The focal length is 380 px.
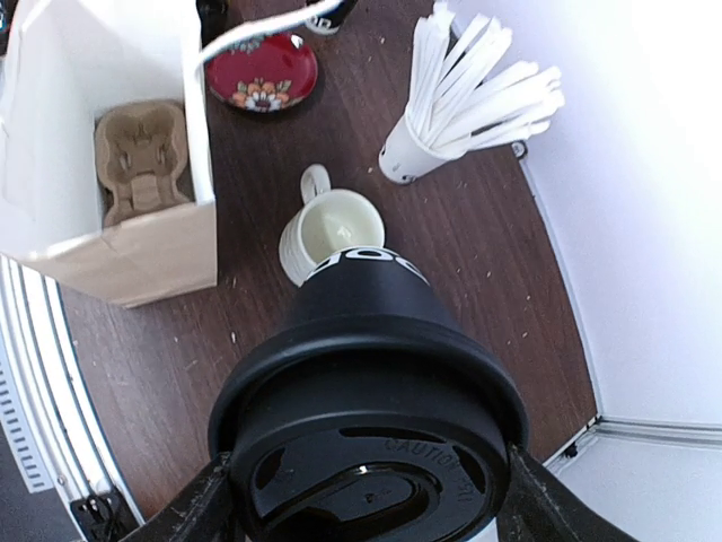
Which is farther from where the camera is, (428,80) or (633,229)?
(633,229)

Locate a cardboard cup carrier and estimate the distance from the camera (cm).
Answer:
(142,158), 38.1 cm

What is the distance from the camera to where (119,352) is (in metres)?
0.345

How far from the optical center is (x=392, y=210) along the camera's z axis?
19.60 inches

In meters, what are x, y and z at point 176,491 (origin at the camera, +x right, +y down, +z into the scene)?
(-0.209, 0.246, 0.336)

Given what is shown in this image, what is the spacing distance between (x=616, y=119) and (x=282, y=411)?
60.1cm

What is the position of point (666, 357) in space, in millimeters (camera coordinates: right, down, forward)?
(483, 144, 475)

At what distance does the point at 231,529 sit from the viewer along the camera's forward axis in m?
0.064

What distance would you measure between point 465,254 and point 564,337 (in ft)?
0.792

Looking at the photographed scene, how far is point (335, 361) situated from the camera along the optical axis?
0.254 feet

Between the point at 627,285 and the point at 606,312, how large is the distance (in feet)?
0.228

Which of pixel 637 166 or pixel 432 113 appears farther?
pixel 637 166

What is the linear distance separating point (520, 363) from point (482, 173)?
0.298m

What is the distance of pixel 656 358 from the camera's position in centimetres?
49.2

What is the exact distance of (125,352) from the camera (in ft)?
1.141

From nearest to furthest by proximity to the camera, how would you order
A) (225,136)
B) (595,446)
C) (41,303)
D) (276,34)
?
(41,303)
(225,136)
(276,34)
(595,446)

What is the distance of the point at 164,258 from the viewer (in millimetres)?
221

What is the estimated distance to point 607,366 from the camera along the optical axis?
0.586 meters
